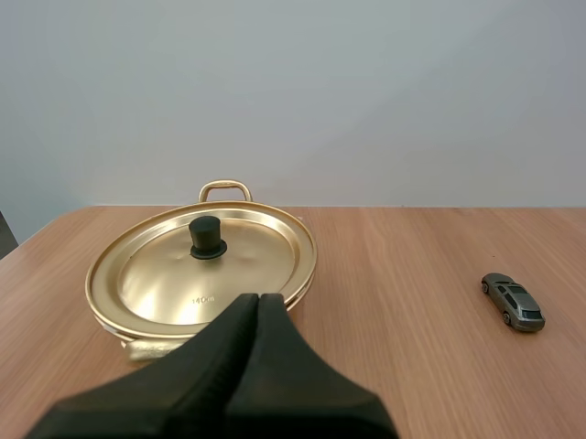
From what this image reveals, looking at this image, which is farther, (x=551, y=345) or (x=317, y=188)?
(x=317, y=188)

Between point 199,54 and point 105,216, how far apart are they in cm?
25.5

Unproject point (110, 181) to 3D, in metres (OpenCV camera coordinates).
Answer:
(-0.265, -0.052, 0.496)

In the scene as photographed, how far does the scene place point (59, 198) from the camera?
20.13 inches

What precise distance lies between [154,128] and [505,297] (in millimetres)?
436

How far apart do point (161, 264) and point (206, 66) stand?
0.260 m

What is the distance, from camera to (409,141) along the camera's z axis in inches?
17.91

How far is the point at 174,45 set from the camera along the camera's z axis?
1.322 ft

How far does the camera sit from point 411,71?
0.412 metres

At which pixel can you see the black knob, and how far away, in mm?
(208, 236), 256 mm

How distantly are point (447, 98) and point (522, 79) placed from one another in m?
0.086

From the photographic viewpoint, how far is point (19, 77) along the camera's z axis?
425mm

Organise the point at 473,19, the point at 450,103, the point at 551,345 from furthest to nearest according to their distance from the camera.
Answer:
1. the point at 450,103
2. the point at 473,19
3. the point at 551,345

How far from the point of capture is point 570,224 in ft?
1.482

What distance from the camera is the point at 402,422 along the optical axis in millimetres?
233

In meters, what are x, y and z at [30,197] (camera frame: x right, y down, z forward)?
(-0.390, -0.031, 0.511)

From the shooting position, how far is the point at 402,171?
476 mm

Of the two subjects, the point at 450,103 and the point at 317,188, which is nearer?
the point at 450,103

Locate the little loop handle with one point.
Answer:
(224, 189)
